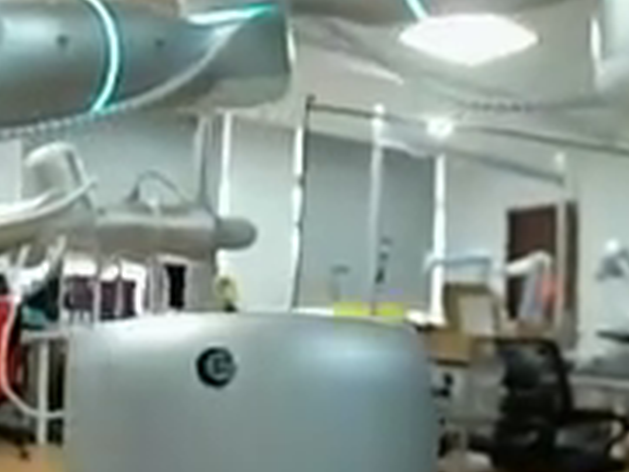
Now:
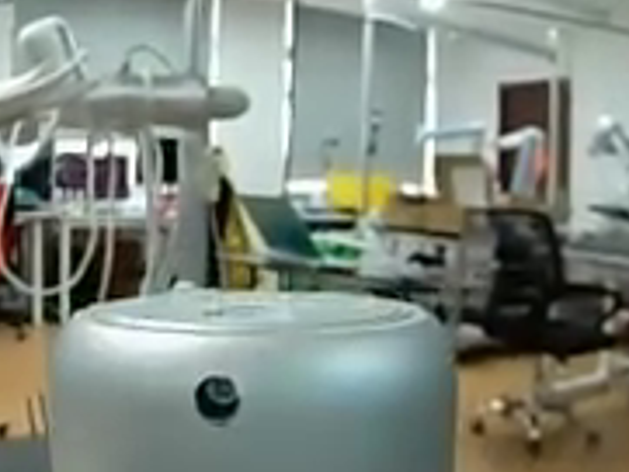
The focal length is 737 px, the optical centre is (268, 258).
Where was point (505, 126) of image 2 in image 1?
[513, 252]
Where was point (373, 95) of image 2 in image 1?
[382, 222]
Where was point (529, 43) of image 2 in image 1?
[537, 168]
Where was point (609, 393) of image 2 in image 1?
out of view
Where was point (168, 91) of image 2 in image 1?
[177, 221]
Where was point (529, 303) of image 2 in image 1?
[537, 431]
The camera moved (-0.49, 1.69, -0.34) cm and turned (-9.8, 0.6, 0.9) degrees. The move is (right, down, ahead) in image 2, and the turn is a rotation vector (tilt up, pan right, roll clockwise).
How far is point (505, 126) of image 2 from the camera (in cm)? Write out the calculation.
Match in image 1: (513, 252)
Lens distortion: too large to triangulate
Estimated depth: about 516.5 cm
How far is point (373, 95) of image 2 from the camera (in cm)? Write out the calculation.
Match in image 1: (382, 222)
Lens distortion: small
Without the rotation = (382, 222) rotated by (9.8, -0.6, -0.9) degrees = (375, 92)
Parallax in y = 92 - 95 = -3 px, too small to triangulate
Estimated depth: about 487.7 cm
